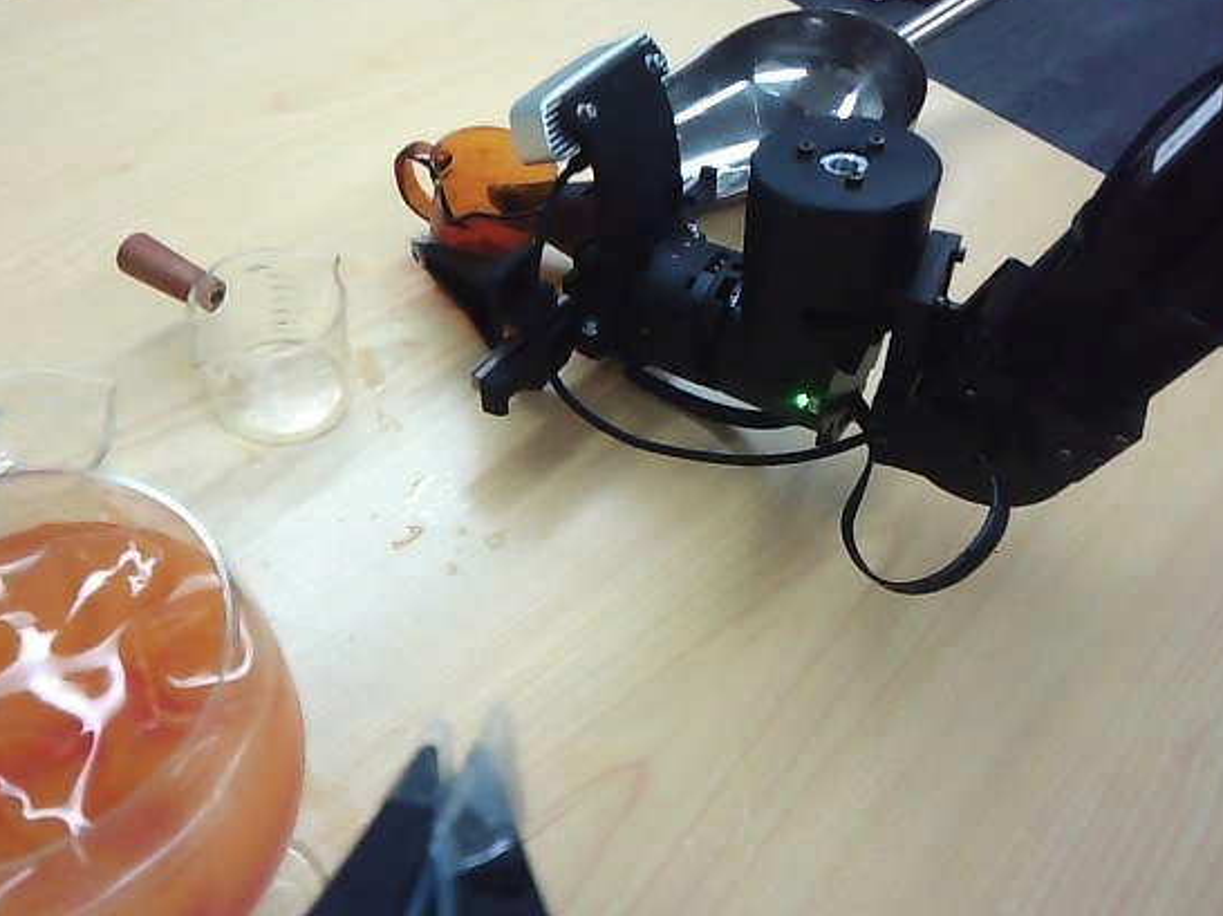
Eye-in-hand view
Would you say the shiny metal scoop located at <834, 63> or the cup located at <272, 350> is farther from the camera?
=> shiny metal scoop
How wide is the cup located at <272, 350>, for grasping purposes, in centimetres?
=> 6.4
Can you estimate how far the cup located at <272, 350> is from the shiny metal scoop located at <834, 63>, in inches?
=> 14.0
